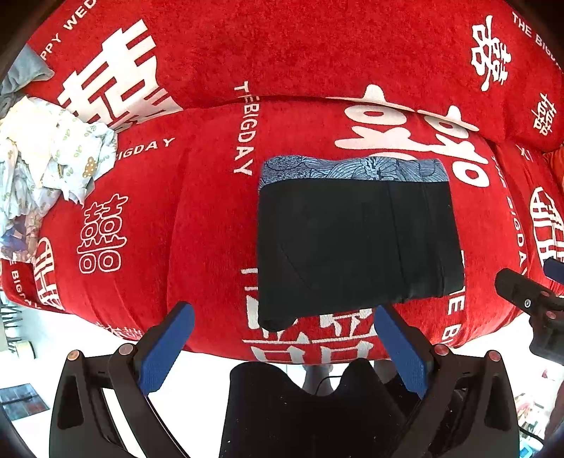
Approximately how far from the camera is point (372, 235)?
0.808 feet

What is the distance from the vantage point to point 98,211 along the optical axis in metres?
0.377

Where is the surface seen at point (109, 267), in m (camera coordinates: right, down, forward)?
(-0.367, 0.059, 0.349)

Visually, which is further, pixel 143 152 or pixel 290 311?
pixel 143 152

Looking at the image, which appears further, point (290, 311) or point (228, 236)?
point (228, 236)

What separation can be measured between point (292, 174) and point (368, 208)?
4.05 inches

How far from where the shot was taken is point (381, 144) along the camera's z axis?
34.6cm

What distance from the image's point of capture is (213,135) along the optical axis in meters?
0.403

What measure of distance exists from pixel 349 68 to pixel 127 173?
20.79 inches

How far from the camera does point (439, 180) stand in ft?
0.779

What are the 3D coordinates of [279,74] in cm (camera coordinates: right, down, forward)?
(-0.6, -31.6, 32.9)

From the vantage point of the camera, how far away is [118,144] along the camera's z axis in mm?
424

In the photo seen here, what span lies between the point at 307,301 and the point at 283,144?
0.275 meters

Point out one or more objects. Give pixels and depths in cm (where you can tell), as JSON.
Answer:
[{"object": "red sofa seat", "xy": [211, 211], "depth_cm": 36.0}, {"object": "crumpled floral garment", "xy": [46, 151]}]

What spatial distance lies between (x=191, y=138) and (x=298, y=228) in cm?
35.1

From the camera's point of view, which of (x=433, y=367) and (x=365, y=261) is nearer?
(x=433, y=367)

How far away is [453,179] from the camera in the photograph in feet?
1.033

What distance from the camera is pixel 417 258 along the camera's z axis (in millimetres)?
235
